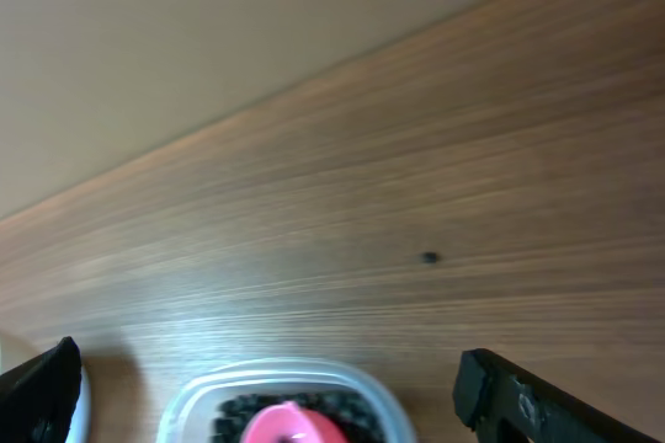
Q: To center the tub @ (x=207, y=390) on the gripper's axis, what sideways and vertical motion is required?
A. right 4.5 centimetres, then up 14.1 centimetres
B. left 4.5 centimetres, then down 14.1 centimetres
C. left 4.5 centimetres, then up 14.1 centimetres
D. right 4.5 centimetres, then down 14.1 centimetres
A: B.
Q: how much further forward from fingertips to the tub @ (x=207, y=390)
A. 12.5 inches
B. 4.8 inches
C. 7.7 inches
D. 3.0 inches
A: B.
